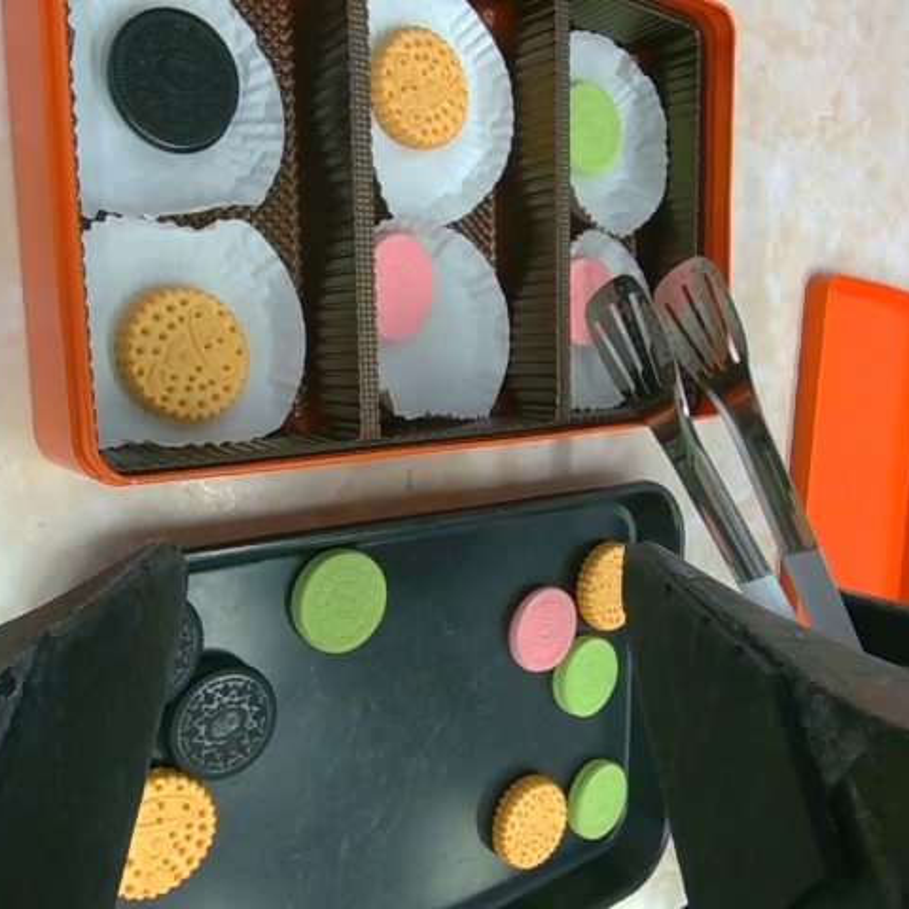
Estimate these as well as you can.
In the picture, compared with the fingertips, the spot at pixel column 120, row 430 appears higher.
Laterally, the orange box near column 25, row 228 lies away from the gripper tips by 5 in to the left.
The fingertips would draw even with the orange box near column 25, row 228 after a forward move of 6 in.
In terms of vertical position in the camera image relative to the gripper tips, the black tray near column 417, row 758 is further down.
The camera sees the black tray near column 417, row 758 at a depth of 16 in.
